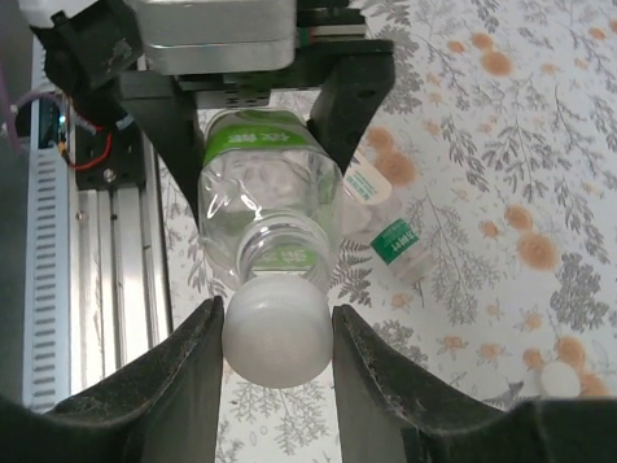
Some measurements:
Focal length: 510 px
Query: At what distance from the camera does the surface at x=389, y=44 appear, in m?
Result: about 0.195 meters
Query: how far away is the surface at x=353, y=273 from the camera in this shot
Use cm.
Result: about 51.0 centimeters
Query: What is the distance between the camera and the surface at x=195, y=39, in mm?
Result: about 138 millimeters
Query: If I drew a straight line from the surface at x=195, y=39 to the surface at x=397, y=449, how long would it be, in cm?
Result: about 11.7 centimeters
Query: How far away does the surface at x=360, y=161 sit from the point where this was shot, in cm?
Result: about 50.0 centimeters
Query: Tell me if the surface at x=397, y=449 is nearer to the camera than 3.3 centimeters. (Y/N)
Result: N
